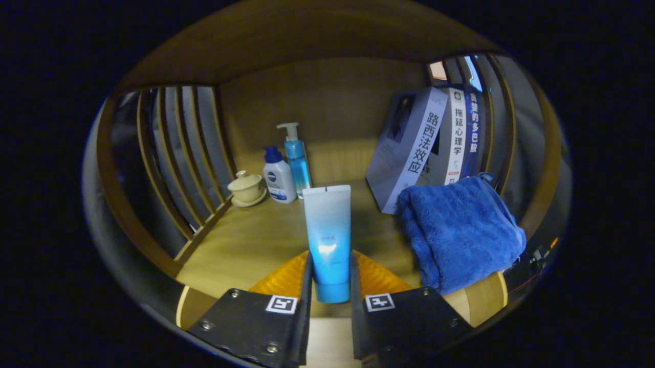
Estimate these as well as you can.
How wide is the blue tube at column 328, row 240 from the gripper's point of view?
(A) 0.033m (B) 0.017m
(A) 0.033m
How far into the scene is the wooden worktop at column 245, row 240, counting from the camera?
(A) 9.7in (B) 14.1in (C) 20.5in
(A) 9.7in
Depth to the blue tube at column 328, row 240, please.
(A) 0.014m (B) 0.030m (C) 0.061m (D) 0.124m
(D) 0.124m
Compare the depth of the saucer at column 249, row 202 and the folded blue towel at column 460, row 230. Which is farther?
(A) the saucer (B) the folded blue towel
(A) the saucer
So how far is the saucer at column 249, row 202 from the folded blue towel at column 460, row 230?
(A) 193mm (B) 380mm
(B) 380mm
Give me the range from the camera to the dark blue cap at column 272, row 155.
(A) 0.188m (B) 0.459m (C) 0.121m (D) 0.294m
(D) 0.294m
